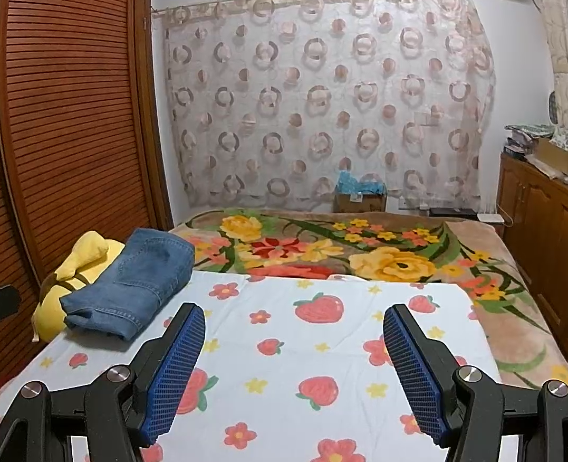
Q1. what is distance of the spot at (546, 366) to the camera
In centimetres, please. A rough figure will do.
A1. roughly 56 cm

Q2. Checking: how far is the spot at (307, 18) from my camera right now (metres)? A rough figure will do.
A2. roughly 1.76 m

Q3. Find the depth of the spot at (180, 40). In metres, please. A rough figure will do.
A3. roughly 1.96 m

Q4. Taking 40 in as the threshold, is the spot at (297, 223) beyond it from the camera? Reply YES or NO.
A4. YES

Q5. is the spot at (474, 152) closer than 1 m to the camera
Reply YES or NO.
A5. NO

